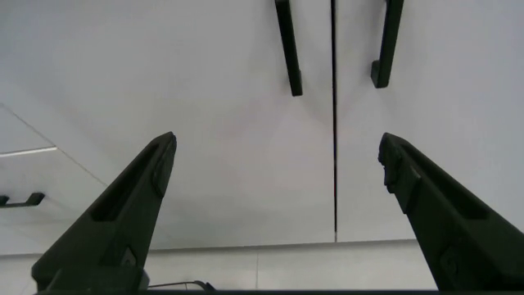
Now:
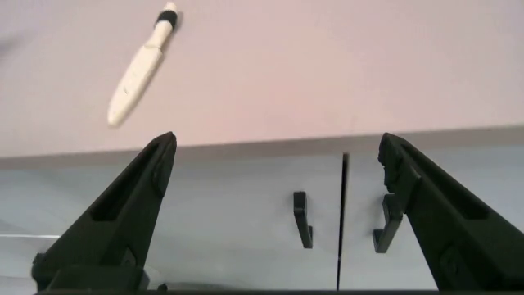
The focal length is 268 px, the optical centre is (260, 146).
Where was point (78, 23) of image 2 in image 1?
out of view
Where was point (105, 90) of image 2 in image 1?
out of view
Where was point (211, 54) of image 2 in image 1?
out of view
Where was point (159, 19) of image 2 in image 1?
out of view
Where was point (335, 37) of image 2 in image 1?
out of view
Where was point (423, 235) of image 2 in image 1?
on the gripper
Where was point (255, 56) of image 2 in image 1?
out of view
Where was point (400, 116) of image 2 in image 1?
out of view
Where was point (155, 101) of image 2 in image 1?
out of view
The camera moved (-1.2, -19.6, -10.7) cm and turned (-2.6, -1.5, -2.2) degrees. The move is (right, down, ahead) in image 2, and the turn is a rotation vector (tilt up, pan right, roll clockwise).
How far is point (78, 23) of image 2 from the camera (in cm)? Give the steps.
In image 1: out of view, so can't triangulate
Depth ≈ 39.3 cm
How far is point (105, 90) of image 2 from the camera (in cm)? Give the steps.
In image 1: out of view, so can't triangulate
Depth ≈ 26.4 cm
